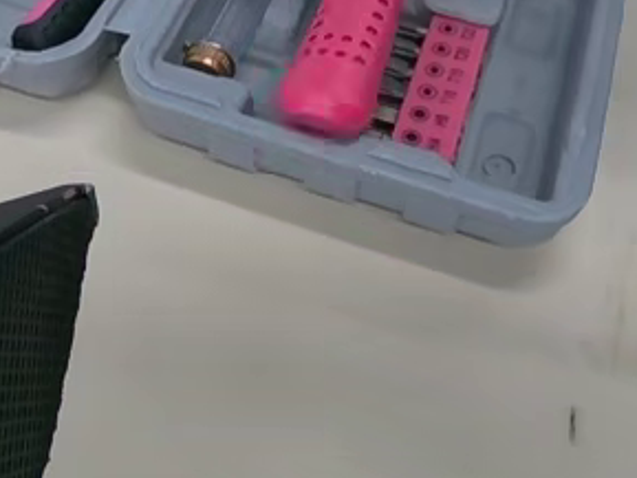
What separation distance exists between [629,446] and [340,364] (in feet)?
0.224

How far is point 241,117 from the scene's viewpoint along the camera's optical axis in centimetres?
20.6

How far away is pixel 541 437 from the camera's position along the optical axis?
0.662 ft

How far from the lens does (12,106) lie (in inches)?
9.06

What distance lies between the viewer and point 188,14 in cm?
22.5

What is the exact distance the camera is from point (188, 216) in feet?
0.720

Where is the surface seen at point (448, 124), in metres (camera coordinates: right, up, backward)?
(0.032, 0.029, -0.212)

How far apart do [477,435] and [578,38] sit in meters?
0.113

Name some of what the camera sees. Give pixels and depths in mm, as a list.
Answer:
- tool case (369, 179): 204 mm

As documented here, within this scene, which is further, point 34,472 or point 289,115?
point 289,115

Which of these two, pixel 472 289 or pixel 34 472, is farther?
pixel 472 289

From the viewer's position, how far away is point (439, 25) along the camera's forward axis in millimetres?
229

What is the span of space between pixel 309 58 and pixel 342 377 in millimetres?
78

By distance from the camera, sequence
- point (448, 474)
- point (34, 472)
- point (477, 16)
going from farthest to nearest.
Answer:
1. point (477, 16)
2. point (448, 474)
3. point (34, 472)

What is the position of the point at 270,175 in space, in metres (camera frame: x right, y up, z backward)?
(-0.013, 0.017, -0.224)

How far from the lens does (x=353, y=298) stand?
0.692ft

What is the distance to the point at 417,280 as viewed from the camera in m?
0.213

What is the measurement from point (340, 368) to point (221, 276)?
0.120ft
